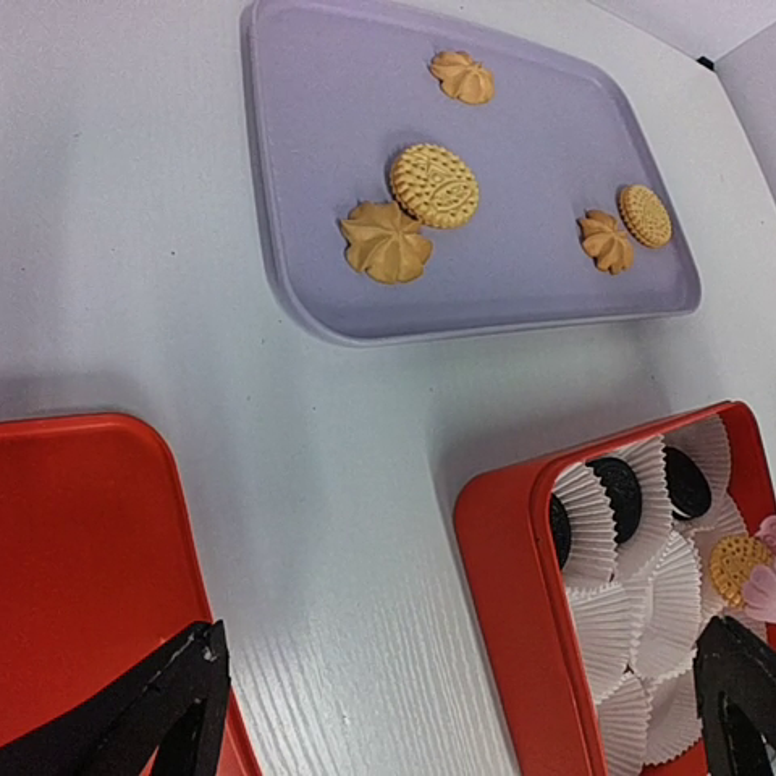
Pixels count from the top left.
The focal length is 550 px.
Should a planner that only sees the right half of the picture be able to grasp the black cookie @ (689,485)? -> yes
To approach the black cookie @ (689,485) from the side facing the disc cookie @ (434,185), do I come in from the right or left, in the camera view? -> left
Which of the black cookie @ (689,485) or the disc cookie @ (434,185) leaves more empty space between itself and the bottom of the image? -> the disc cookie
